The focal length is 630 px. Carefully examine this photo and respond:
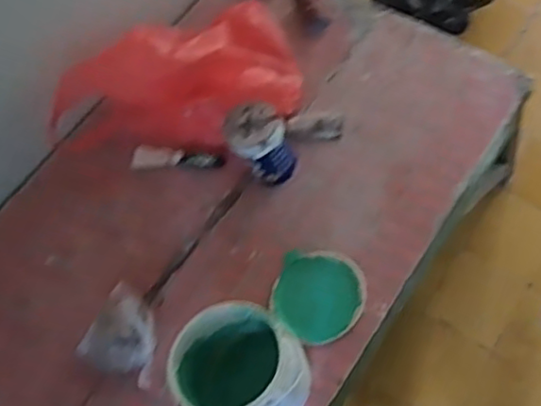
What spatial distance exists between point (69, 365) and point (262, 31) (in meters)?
0.799

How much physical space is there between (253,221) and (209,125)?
23.3 cm

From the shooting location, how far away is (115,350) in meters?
1.221

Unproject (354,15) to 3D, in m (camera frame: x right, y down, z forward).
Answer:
(0.206, -0.445, 1.518)

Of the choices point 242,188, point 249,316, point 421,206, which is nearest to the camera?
point 249,316

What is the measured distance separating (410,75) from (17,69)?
775mm

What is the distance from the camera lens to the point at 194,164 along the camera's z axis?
4.662ft

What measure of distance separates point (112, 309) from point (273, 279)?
0.943 feet

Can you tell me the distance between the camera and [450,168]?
4.195 feet

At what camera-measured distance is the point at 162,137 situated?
1.441m

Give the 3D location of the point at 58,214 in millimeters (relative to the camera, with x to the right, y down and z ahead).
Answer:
(-405, 26, 1436)

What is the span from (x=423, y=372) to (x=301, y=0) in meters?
0.945

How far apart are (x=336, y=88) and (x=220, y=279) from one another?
0.491 meters

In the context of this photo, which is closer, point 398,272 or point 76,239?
point 398,272

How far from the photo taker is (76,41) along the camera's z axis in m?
1.445

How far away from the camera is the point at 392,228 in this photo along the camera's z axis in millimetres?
1253

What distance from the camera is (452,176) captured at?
4.163 ft

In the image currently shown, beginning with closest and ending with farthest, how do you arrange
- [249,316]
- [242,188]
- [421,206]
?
[249,316]
[421,206]
[242,188]

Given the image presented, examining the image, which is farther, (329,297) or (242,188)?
(242,188)

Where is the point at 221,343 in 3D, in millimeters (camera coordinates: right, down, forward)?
(-73, 240, 1130)

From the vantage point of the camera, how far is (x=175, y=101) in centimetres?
136.8

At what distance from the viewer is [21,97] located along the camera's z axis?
1412 millimetres
